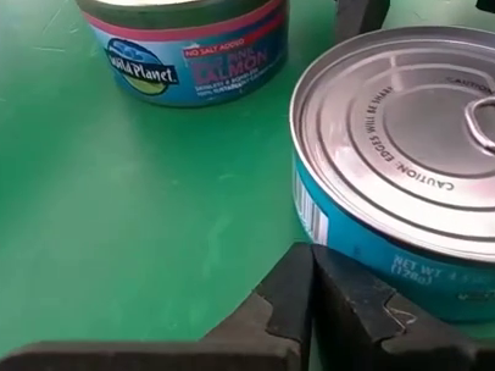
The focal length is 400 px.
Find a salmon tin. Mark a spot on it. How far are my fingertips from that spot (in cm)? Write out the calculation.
Where the fingertips would meet: at (314, 258), depth ≈ 11.0 cm
Salmon tin: at (178, 27), depth ≈ 12.5 cm
Ahead = object depth − fingertip depth = 12.5 − 11.0 = 1.5 cm
Right of the fingertips ≈ -4.2 cm
Down from the fingertips ≈ -7.0 cm
Straight-line distance = √(ahead² + right² + down²) = √(1.5² + (-4.2)² + (-7.0)²) = 8.3 cm
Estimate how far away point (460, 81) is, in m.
0.10
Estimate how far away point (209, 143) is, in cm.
14.1
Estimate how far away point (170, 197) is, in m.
0.13
